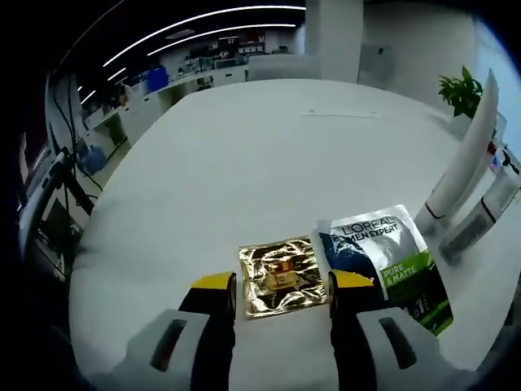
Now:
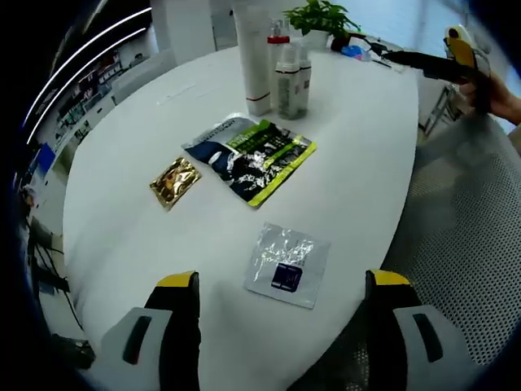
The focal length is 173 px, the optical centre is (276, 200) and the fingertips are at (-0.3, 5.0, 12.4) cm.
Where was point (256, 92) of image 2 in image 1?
[442, 209]
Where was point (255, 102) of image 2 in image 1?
[433, 218]
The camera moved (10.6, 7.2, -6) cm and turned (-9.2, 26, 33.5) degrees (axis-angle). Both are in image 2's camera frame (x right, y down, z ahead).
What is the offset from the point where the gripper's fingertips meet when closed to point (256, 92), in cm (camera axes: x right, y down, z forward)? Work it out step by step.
In image 1: (442, 209)
Lens distortion: too large to triangulate
Depth ≈ 21.7 cm
Right of the camera ≈ -3.1 cm
Down from the camera ≈ -15.9 cm
Offset = (right, down, depth) - fingertips = (-3.1, -15.9, 21.7) - (-0.3, 5.0, 12.4) = (-2.8, -20.9, 9.3) cm
Between the fingers? no
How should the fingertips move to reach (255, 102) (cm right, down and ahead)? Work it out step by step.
In image 1: (433, 218)
Lens distortion: too large to triangulate
Depth ≈ 23.1 cm
Right of the camera ≈ -3.3 cm
Down from the camera ≈ -14.9 cm
Offset = (right, down, depth) - fingertips = (-3.3, -14.9, 23.1) - (-0.3, 5.0, 12.4) = (-3.0, -19.9, 10.7) cm
Between the fingers? no
